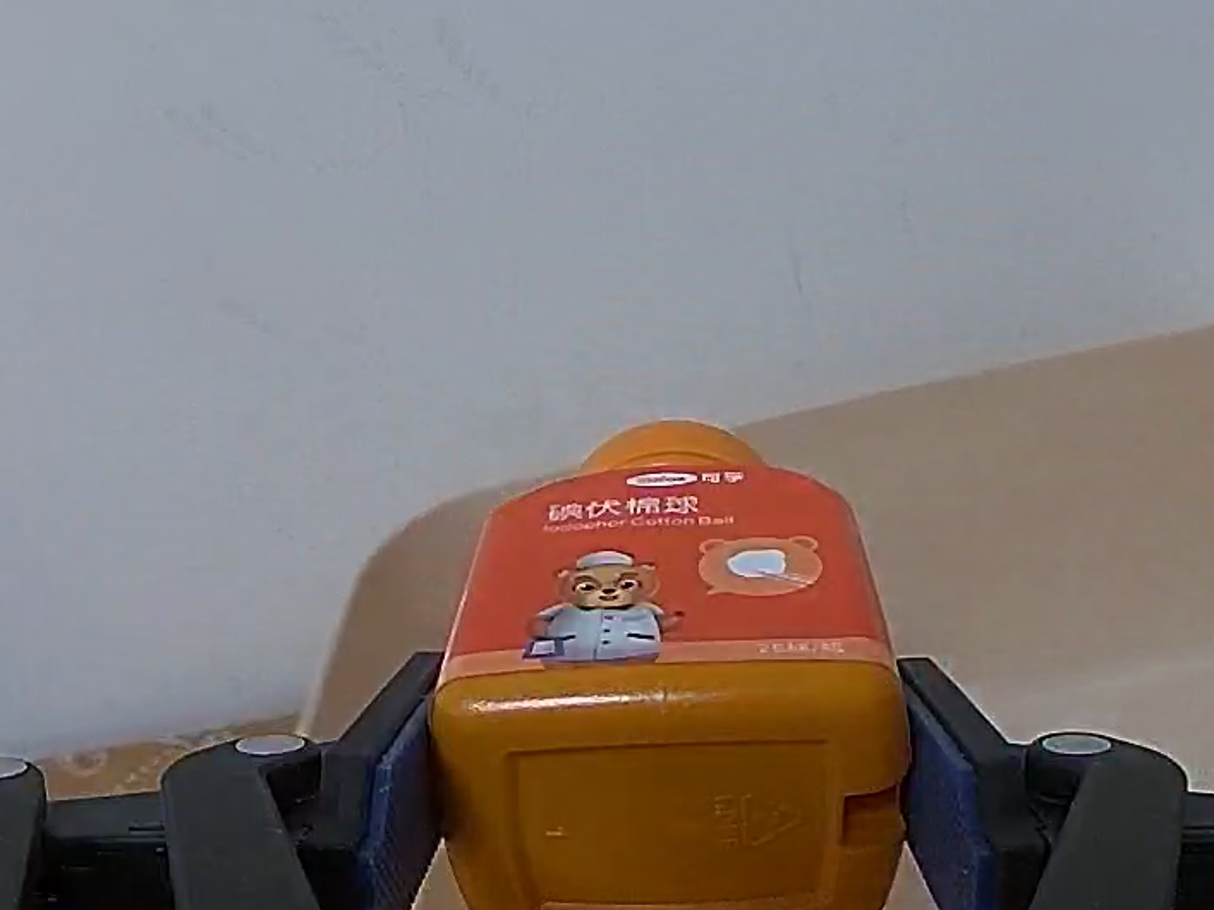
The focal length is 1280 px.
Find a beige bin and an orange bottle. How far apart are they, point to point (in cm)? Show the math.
Beige bin: at (1171, 545), depth ≈ 37.0 cm
Orange bottle: at (665, 708), depth ≈ 11.9 cm
Difference across the image ≈ 15.4 cm
Depth difference = 37.0 − 11.9 = 25.1 cm
Straight-line distance = √(difference across the image² + depth difference²) = √(15.4² + 25.1²) = 29.4 cm
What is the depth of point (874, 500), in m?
0.36
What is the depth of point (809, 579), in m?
0.13
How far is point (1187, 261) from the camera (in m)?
0.44
